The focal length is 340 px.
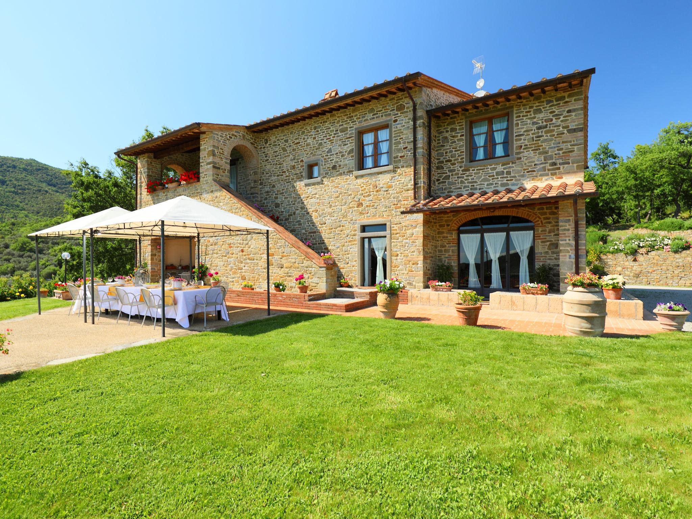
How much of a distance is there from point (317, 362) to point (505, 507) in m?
3.01

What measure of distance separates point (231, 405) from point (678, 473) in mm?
3622

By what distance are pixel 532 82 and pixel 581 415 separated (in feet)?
31.1

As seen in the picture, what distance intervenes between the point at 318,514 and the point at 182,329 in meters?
6.28

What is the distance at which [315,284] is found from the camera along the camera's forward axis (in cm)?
1078

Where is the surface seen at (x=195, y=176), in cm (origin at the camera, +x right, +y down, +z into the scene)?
(-650, -358, 1459)

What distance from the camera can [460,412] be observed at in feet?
10.6

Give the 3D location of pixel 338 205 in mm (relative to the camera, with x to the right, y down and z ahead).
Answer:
(-279, -1990, 12406)

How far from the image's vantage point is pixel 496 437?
2.84m

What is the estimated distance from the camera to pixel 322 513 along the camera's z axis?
204 cm

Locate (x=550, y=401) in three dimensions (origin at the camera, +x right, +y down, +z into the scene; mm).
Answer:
(2101, 1459, 3473)

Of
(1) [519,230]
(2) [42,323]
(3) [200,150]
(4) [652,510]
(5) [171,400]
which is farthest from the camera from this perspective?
(3) [200,150]

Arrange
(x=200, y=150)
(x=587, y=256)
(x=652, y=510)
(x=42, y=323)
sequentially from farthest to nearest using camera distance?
1. (x=587, y=256)
2. (x=200, y=150)
3. (x=42, y=323)
4. (x=652, y=510)

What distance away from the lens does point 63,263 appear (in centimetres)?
2180

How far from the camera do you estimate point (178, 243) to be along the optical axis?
17266 millimetres

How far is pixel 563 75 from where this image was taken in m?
8.90

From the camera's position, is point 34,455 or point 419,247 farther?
point 419,247

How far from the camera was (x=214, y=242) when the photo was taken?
13.1 meters

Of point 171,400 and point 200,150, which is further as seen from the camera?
point 200,150

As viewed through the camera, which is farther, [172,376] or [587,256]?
[587,256]

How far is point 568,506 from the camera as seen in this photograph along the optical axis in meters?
2.07

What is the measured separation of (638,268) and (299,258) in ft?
68.6

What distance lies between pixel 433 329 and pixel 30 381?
245 inches
